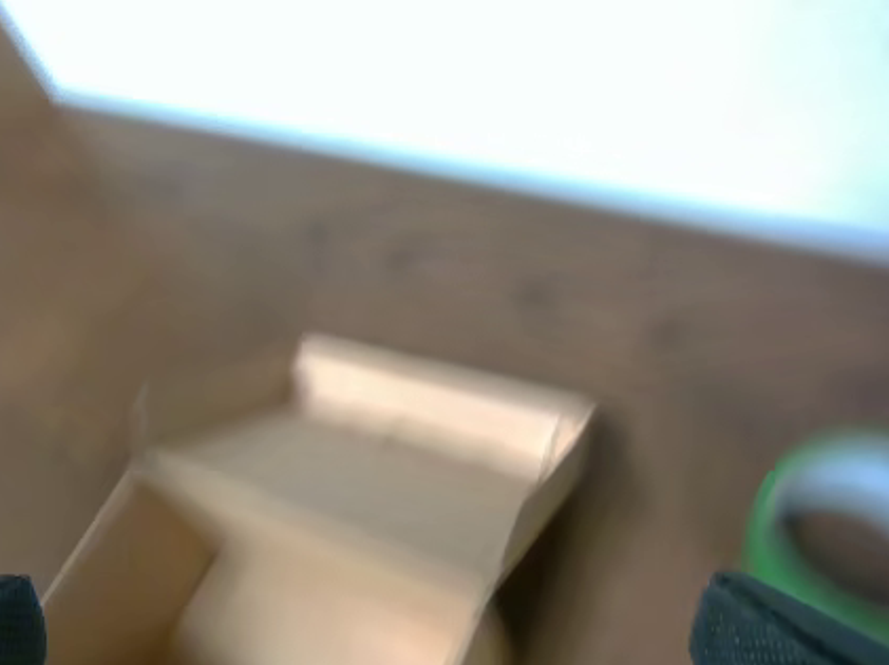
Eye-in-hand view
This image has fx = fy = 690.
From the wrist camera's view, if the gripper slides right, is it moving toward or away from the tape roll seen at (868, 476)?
Toward
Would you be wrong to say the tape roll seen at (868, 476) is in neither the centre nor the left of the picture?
No
